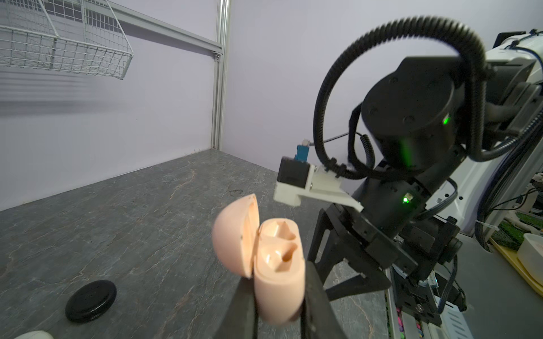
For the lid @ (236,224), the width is 2 cm.
